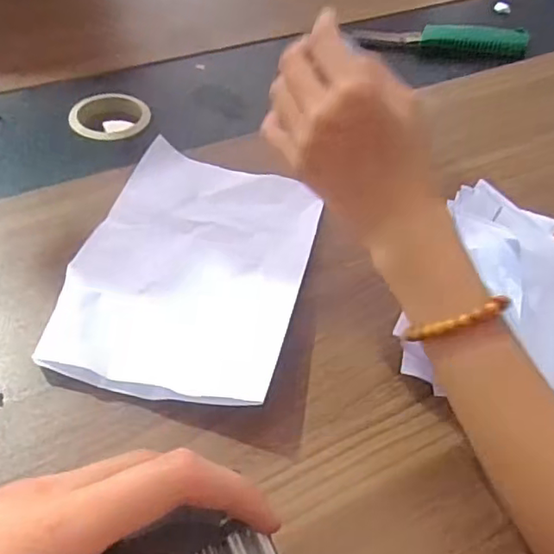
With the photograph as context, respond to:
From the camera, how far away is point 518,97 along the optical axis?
64.4 centimetres

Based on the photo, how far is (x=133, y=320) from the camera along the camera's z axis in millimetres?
362

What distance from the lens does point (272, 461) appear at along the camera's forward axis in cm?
32.6

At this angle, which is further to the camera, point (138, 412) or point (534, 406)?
point (138, 412)

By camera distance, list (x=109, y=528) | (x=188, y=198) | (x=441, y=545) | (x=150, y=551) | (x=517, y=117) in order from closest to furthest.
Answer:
(x=109, y=528) → (x=150, y=551) → (x=441, y=545) → (x=188, y=198) → (x=517, y=117)

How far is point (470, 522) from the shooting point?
31.1 centimetres

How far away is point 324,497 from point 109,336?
0.511 ft

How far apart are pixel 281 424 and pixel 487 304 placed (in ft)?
0.454

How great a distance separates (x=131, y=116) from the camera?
0.543 m

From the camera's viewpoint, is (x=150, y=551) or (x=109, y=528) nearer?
(x=109, y=528)

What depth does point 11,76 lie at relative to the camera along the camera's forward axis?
1.922 ft

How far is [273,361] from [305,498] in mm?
76

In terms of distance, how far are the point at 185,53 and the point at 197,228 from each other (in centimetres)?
29.5

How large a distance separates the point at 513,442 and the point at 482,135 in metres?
0.381

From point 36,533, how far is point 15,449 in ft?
0.542

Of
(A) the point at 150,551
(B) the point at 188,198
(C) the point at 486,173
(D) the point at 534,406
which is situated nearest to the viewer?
(A) the point at 150,551

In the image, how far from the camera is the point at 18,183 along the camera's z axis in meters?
0.475

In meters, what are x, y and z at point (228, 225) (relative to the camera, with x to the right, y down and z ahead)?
(-0.036, -0.038, 0.437)

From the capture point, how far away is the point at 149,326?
1.184 feet

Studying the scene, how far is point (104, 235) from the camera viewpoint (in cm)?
40.6

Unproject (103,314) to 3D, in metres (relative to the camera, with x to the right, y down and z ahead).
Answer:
(-0.106, 0.023, 0.360)

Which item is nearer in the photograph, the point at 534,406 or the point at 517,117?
the point at 534,406

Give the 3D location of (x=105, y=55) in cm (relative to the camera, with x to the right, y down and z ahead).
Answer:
(-18.1, -23.4, 62.4)
